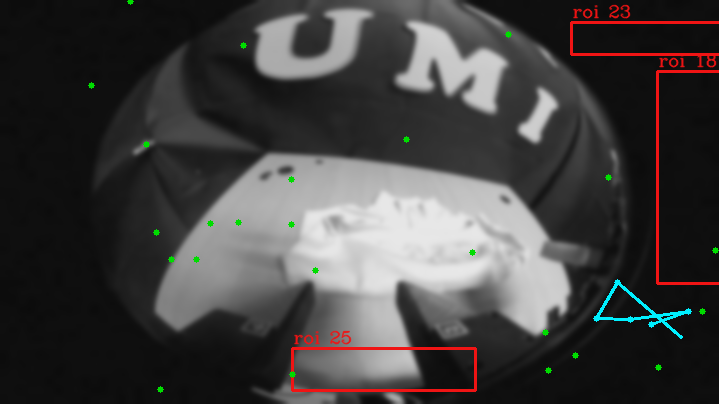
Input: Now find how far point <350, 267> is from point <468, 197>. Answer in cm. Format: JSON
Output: {"value_cm": 47.9}
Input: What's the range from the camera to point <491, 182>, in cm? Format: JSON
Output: {"value_cm": 64.9}
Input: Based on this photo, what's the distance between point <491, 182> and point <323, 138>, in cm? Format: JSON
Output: {"value_cm": 74.3}
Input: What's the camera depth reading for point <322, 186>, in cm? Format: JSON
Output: {"value_cm": 49.5}
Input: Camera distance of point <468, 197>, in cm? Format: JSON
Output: {"value_cm": 52.5}
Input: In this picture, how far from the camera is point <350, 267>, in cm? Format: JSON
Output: {"value_cm": 28.0}
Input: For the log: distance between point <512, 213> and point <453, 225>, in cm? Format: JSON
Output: {"value_cm": 34.4}
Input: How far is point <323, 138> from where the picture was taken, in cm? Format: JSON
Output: {"value_cm": 56.0}
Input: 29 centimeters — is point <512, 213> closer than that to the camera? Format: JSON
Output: {"value": false}
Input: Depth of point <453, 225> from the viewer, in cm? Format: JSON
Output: {"value_cm": 39.4}
